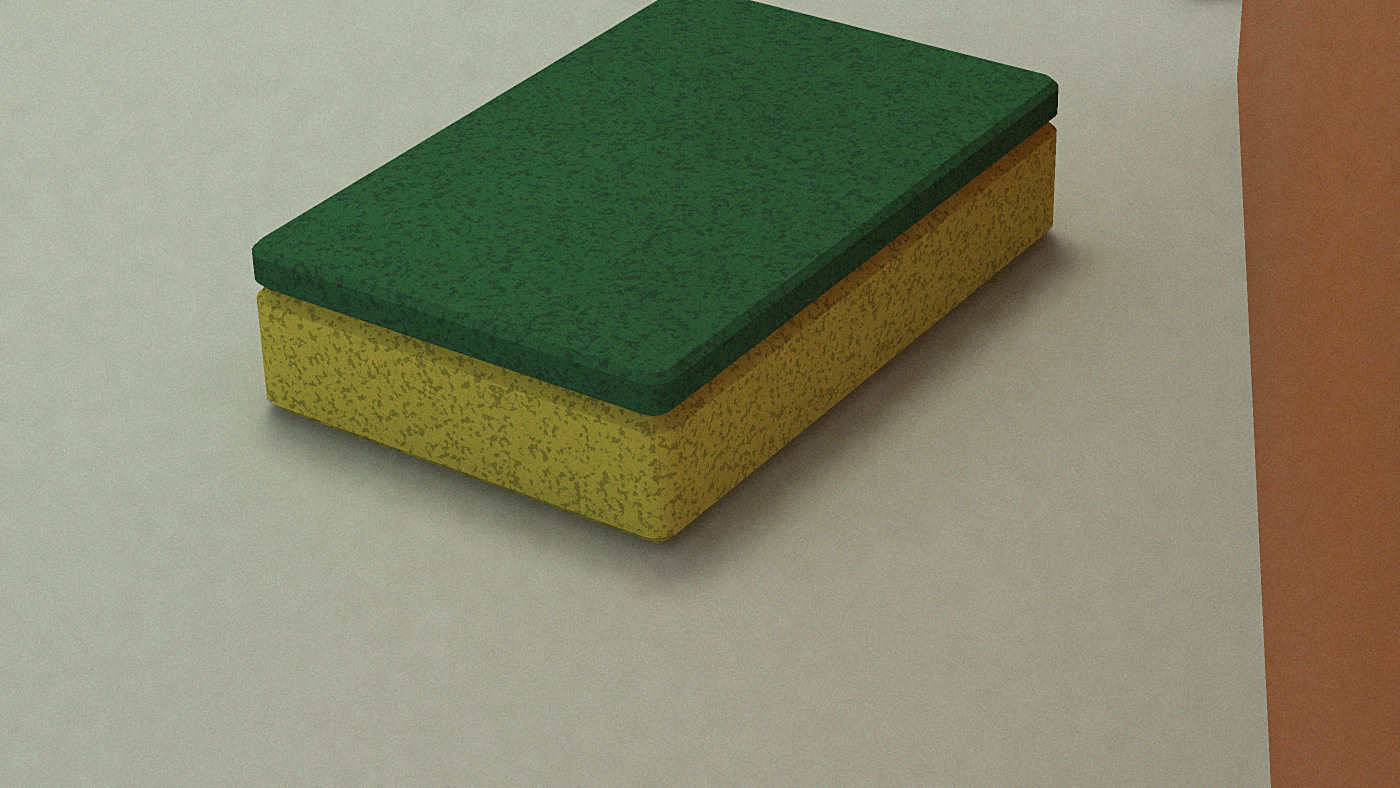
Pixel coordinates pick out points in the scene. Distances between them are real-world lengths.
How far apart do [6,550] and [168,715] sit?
0.044m

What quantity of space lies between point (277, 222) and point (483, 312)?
0.087 metres

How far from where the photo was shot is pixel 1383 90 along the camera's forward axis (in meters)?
0.259

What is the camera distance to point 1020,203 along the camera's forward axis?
0.456 metres

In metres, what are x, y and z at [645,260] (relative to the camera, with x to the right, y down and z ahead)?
(-0.007, -0.017, 0.412)

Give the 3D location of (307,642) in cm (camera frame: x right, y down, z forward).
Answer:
(-4.7, 3.0, 38.3)

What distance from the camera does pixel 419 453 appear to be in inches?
16.34

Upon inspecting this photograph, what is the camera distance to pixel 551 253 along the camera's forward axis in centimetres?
41.4

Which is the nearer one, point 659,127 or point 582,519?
point 582,519

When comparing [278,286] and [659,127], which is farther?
[659,127]

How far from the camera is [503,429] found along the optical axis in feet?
1.325

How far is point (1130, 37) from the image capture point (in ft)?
1.736

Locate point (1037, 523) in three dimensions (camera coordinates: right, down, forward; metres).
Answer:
(0.043, 0.016, 0.402)

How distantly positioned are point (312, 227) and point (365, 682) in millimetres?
73

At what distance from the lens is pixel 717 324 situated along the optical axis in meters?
0.397

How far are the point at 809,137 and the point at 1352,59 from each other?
6.19 inches

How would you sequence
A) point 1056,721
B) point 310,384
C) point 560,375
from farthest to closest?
point 310,384 → point 560,375 → point 1056,721

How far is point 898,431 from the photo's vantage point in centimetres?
42.2

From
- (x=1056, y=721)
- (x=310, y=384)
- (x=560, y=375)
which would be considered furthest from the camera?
(x=310, y=384)

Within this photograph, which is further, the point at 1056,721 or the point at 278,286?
the point at 278,286

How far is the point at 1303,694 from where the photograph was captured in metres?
0.314

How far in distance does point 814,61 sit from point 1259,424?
3.68 inches

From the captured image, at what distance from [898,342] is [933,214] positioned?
0.060 feet
